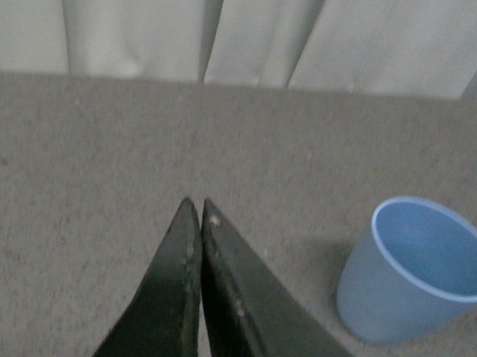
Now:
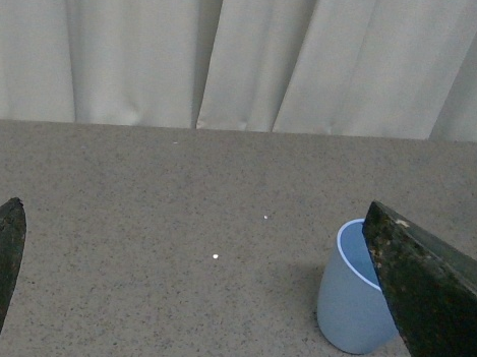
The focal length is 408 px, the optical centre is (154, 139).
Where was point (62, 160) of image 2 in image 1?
[54, 117]
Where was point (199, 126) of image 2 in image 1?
[207, 79]
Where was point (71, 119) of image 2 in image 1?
[64, 69]
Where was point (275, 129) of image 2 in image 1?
[291, 84]
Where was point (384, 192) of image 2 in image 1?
[411, 159]
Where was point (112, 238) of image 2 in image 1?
[108, 208]
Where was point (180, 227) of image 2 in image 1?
[184, 195]
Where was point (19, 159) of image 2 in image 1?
[6, 115]
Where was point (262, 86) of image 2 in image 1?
[280, 36]
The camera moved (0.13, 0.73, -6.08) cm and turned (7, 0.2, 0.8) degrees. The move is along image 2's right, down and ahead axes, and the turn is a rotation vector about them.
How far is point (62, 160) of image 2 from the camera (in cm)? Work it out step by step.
Same point in image 1: (54, 117)
Lens distortion: small
Corrected for the turn = (54, 117) rotated by (-7, -0.2, -0.8) degrees = (52, 168)
Disparity in x = 52 - 62 = -10 px
Pixels from centre = 52 - 154 = -102 px
Depth = (focal length * move right - pixels from centre * move ahead) / disparity = (408 * 0.13 - (-102) * (-6.08)) / (-10) = (53.04 - 620.16) / (-10) = -567.12 / (-10) = 56.7 cm
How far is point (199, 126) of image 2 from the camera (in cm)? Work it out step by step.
Same point in image 1: (207, 79)
Lens distortion: small
Corrected for the turn = (207, 79) rotated by (-7, -0.2, -0.8) degrees = (205, 129)
Disparity in x = 205 - 199 = 6 px, too small to triangulate
Estimated depth: about 66.5 cm
